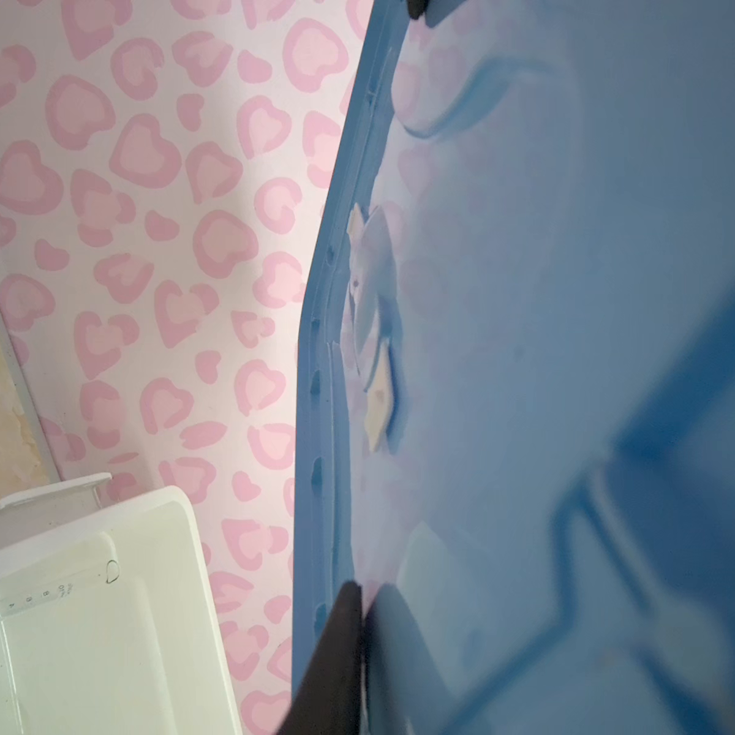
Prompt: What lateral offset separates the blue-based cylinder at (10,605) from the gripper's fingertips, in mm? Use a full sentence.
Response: Centering the tool tip on the blue-based cylinder at (10,605) calls for a sideways translation of 323 mm left.

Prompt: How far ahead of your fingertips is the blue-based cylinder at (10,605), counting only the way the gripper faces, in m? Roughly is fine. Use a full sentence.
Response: Along the gripper's pointing direction, the blue-based cylinder at (10,605) lies ahead of the fingertips by 0.17 m.

